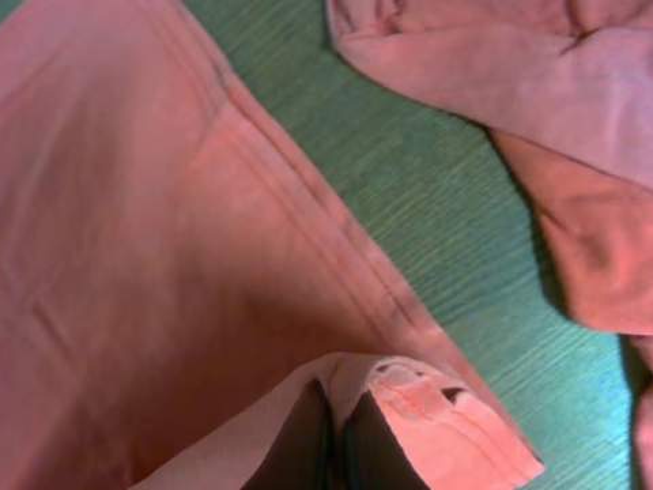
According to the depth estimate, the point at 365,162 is 21.5 cm from the camera.
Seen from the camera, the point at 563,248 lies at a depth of 18.9 cm.
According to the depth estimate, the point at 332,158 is 21.8 cm from the camera.
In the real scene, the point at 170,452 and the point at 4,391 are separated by 10.0 cm, point to point.
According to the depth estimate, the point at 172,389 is 22.2 cm from the camera.
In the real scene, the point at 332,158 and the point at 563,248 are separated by 11.3 cm, point to point.
